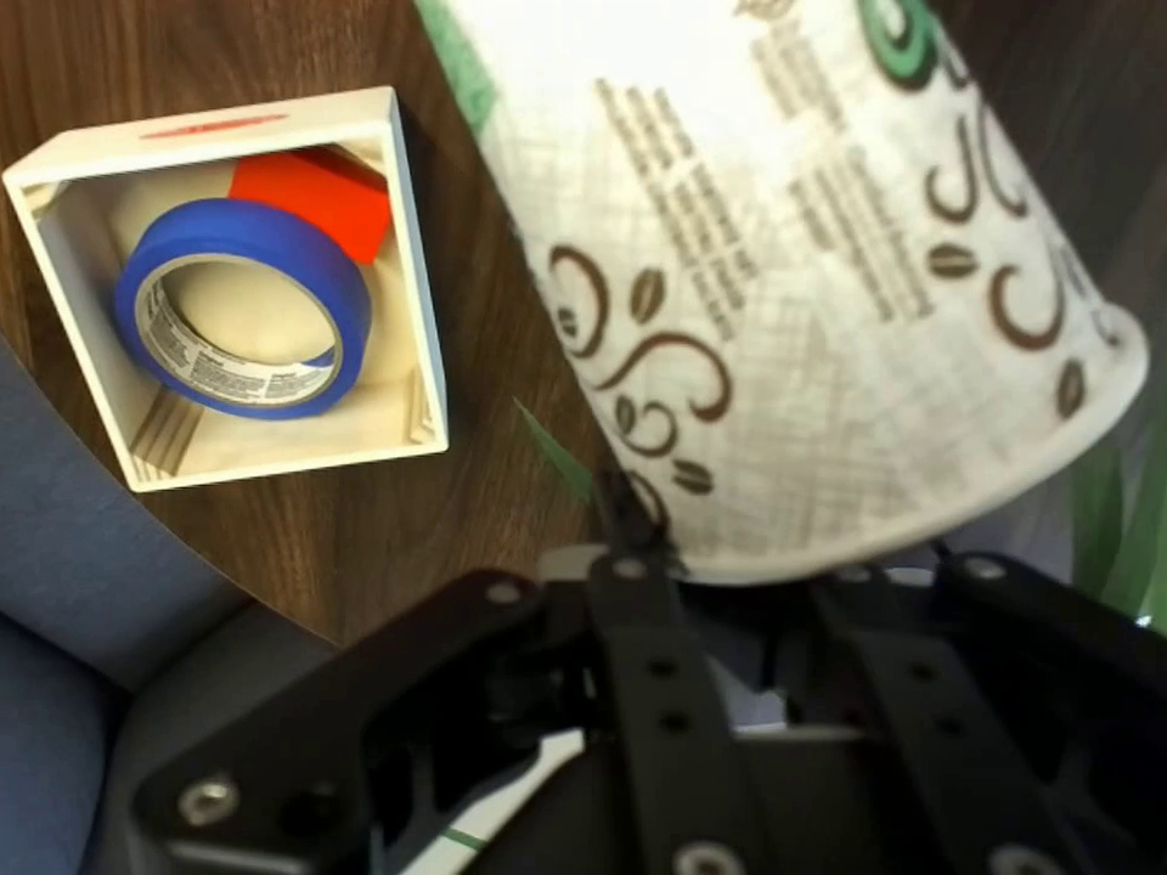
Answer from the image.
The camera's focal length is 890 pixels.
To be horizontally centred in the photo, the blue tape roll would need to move right.
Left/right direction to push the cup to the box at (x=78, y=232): left.
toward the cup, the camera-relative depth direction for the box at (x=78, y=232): closer
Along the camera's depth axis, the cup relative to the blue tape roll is closer.
